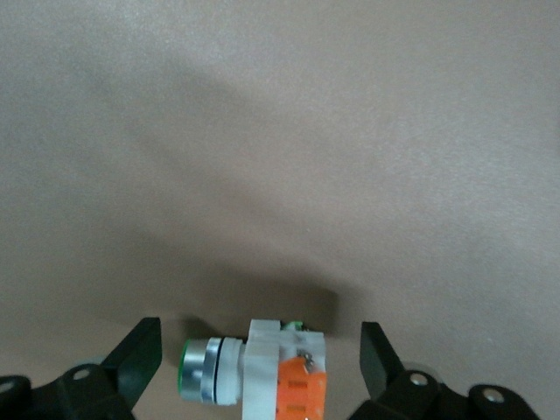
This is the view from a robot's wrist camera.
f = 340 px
The distance separating the white-grey button near (262, 373) from the fingertips is 33 millimetres.
